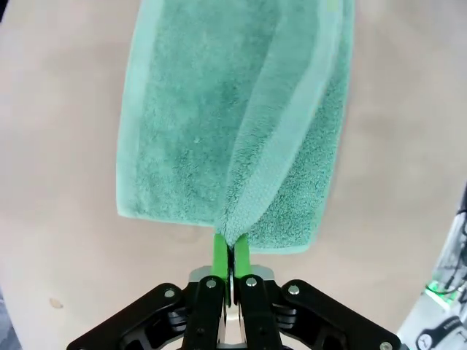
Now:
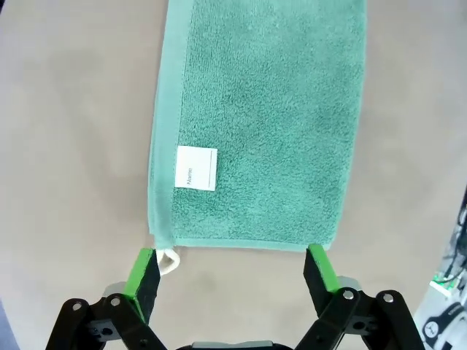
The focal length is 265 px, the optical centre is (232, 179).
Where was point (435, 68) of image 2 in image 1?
[425, 60]
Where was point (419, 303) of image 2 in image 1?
[408, 313]
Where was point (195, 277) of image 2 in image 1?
[158, 259]
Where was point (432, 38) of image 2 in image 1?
[421, 28]
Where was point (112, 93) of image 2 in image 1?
[87, 87]
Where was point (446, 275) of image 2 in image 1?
[446, 287]
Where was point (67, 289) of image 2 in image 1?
[48, 261]
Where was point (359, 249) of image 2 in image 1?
[331, 248]
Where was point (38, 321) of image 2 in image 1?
[25, 291]
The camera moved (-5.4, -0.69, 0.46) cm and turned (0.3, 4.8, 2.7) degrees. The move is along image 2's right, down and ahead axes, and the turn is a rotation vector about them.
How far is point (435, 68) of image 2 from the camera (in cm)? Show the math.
In image 1: (425, 60)
Lens distortion: too large to triangulate
Estimated depth ≈ 22.7 cm
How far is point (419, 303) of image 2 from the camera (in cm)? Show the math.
In image 1: (408, 313)
Lens distortion: too large to triangulate
Estimated depth ≈ 32.0 cm
